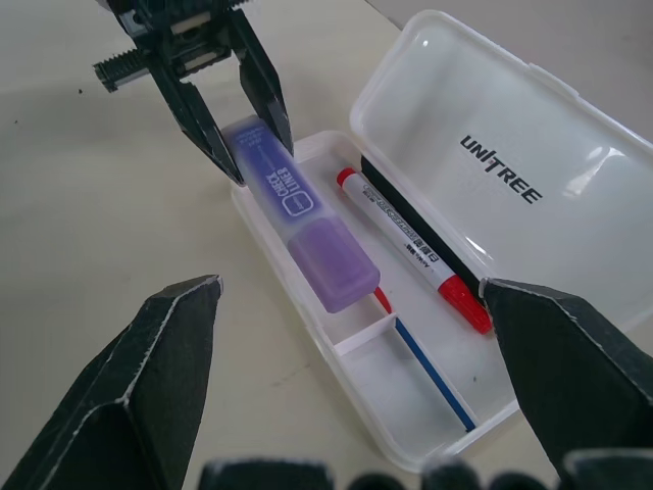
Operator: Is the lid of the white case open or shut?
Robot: The lid of the white case is open.
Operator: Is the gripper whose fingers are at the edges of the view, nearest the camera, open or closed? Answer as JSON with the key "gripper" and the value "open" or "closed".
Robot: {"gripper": "open"}
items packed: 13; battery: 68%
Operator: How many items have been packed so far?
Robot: So far, 13 items have been packed.
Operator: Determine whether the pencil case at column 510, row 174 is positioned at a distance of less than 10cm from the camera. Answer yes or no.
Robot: no
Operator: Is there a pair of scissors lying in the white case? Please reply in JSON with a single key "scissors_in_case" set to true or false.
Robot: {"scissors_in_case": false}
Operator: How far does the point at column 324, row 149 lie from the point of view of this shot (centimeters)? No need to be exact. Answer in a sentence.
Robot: Judging by eye, the point at column 324, row 149 is 28cm from the camera.
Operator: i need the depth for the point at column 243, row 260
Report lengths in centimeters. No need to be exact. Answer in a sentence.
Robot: From the lens, the point at column 243, row 260 is about 23cm away.
